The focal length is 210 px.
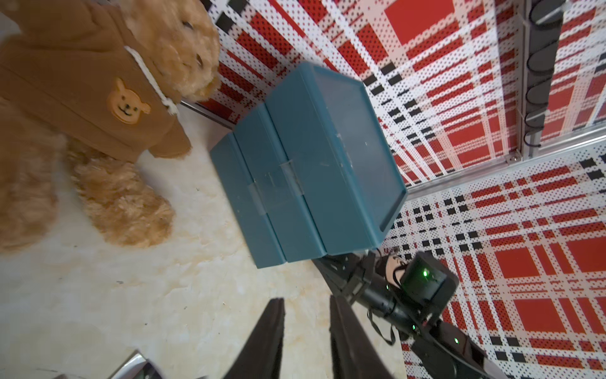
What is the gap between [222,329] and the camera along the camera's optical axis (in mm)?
292

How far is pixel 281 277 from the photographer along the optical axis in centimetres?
39.2

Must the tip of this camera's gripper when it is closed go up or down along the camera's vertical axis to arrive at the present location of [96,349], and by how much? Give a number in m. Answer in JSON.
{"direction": "down", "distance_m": 0.097}

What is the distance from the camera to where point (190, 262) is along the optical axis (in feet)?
0.950

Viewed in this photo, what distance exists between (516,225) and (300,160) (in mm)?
689

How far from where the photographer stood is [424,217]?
748mm

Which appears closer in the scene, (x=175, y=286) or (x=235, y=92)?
(x=175, y=286)

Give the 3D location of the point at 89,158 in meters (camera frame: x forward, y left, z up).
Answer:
(0.210, 0.213, 0.026)

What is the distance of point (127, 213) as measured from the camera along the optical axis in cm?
21.6

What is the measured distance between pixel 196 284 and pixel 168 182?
138 mm

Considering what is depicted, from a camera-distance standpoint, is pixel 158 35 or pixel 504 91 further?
pixel 504 91

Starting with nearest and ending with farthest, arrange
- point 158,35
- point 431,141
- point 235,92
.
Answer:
point 158,35
point 235,92
point 431,141

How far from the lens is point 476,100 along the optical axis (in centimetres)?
43.4

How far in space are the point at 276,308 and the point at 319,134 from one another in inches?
7.66

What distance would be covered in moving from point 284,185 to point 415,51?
290mm

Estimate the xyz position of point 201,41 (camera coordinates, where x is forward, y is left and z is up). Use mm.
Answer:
(237, 115, 152)

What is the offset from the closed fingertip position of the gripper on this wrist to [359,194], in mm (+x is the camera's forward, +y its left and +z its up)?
(137, -61, 43)

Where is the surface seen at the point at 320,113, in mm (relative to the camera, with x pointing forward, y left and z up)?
(240, -19, 78)

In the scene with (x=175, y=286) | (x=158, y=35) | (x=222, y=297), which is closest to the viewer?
(x=158, y=35)

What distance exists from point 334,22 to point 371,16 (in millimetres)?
51

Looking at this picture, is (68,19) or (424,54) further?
(424,54)

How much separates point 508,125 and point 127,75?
2.376 ft

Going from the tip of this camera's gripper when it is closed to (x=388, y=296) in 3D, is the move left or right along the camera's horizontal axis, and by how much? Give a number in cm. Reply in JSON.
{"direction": "right", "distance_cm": 13.8}

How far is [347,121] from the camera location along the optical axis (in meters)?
0.268

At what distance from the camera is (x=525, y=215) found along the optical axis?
580 mm

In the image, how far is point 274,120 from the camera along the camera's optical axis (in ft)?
0.896

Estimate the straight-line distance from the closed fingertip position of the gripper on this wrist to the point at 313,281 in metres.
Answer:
0.379
